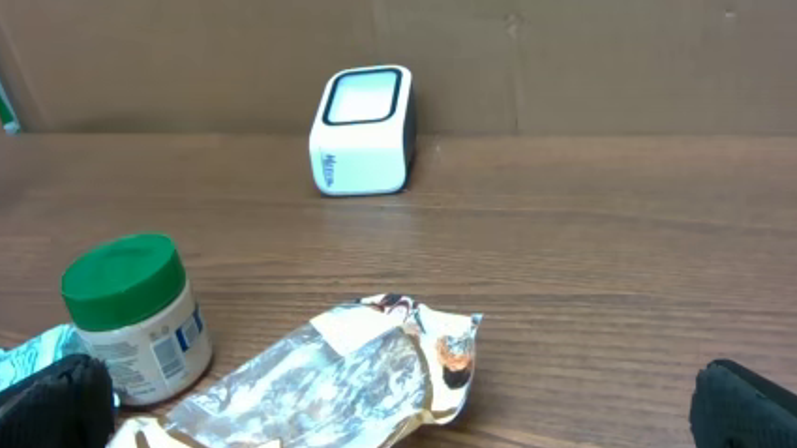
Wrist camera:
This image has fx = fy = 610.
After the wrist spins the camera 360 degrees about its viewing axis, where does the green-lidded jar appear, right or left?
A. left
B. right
A
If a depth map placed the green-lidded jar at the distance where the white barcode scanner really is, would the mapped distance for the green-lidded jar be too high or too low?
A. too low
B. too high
B
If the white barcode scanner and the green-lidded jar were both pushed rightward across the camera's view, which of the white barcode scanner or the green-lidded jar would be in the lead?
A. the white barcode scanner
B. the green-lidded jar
A
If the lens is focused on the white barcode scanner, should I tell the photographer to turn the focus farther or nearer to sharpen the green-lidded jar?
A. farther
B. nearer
B
